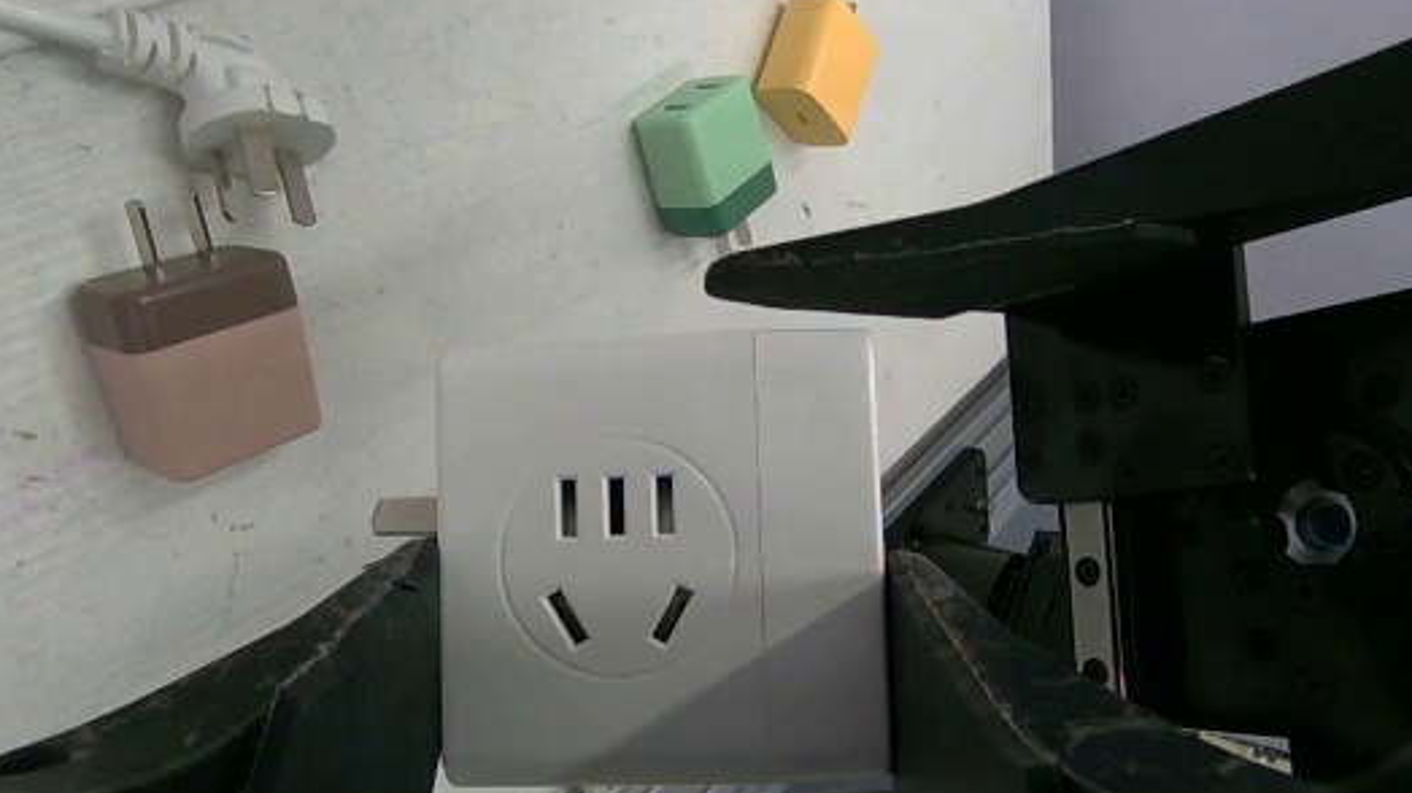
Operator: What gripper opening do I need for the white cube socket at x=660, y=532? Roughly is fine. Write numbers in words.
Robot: Six centimetres
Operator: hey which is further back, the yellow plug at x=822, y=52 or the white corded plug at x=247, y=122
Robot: The yellow plug
